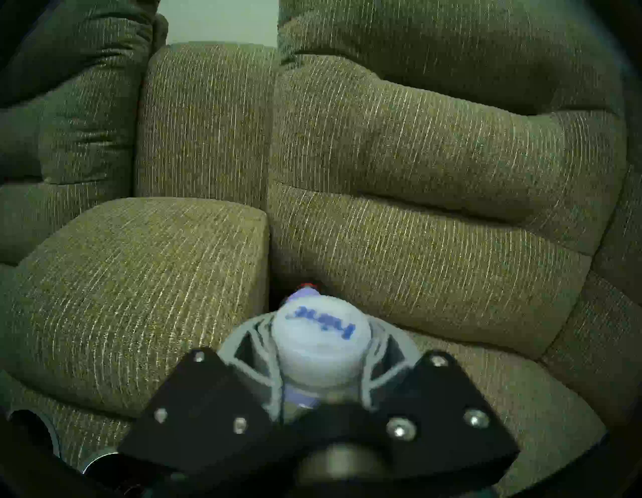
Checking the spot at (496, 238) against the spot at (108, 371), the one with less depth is the spot at (108, 371).
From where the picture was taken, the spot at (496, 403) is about 294 mm away.
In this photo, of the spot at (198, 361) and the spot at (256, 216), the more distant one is the spot at (256, 216).
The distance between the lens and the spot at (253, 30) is 632 mm.
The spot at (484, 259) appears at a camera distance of 358 mm.
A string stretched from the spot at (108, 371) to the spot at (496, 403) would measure 461 mm.
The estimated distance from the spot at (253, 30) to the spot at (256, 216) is 639 mm.
